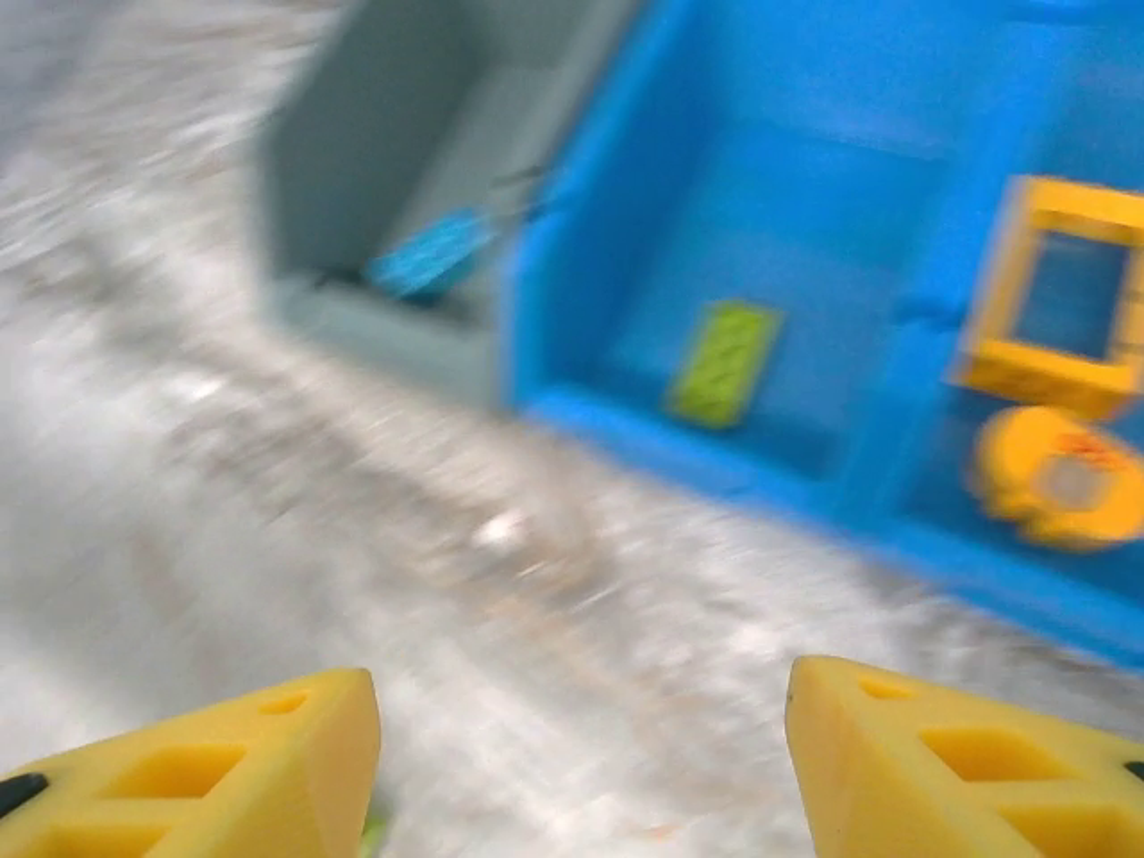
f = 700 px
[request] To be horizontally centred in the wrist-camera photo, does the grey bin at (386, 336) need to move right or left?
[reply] right
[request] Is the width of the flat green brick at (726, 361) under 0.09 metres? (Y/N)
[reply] Y
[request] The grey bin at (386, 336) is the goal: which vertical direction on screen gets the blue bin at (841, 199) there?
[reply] down
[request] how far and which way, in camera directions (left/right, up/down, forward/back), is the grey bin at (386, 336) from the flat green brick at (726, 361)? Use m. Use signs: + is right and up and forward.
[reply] (-0.166, 0.012, 0.000)
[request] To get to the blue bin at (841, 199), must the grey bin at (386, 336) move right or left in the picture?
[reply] right
